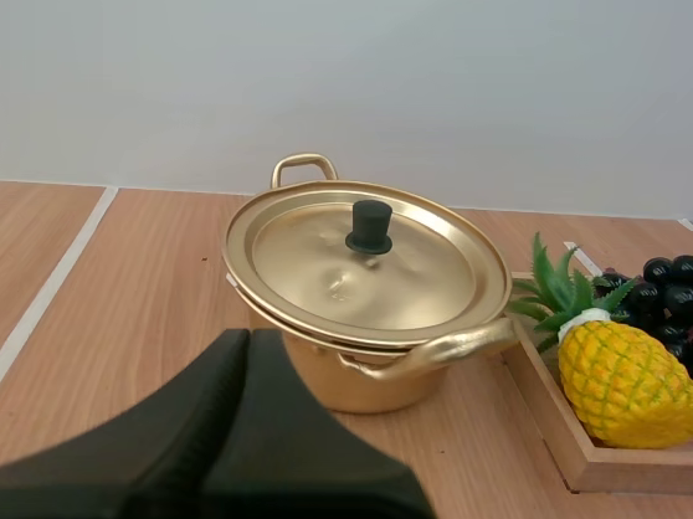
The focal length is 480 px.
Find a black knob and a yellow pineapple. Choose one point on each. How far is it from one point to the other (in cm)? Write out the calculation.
Black knob: pixel (369, 226), depth ≈ 27.6 cm
Yellow pineapple: pixel (619, 368), depth ≈ 23.9 cm
Difference across the image ≈ 14.0 cm
Depth difference = 27.6 − 23.9 = 3.7 cm
Straight-line distance = √(difference across the image² + depth difference²) = √(14.0² + 3.7²) = 14.5 cm
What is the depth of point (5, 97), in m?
0.435
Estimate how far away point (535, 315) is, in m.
0.312
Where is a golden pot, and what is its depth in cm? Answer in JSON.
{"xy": [370, 306], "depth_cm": 24.7}
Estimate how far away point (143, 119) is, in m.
0.451
